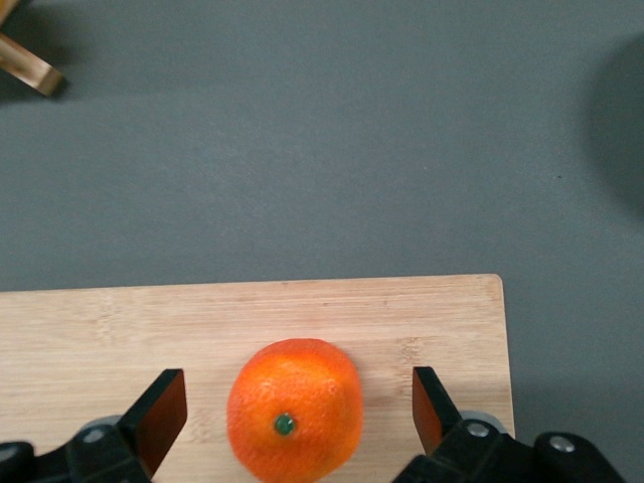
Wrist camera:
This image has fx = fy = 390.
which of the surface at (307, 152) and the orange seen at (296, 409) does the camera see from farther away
surface at (307, 152)

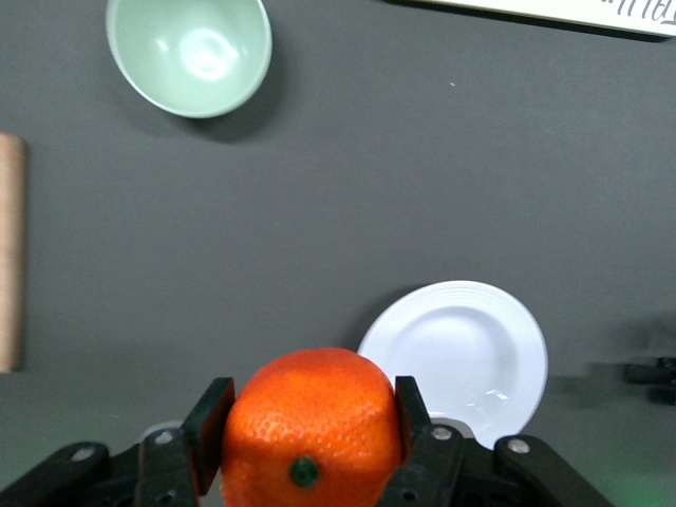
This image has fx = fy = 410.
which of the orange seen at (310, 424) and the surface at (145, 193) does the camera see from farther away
surface at (145, 193)

